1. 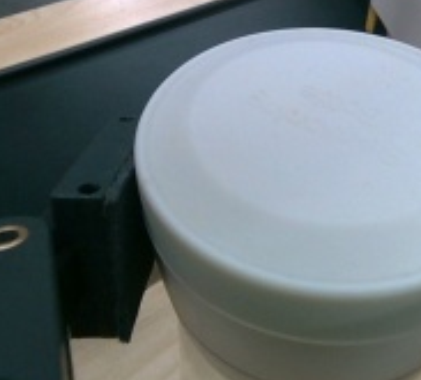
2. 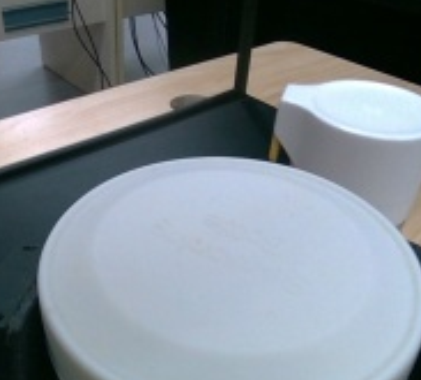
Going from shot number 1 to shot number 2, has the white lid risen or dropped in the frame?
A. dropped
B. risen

A. dropped

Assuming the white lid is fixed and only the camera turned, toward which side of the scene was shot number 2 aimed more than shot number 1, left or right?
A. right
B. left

A. right

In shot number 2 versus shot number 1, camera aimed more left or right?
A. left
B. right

B. right

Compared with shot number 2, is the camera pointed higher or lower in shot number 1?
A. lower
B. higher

A. lower

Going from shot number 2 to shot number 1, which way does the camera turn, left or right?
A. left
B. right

A. left

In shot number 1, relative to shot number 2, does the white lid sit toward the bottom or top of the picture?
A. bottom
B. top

B. top

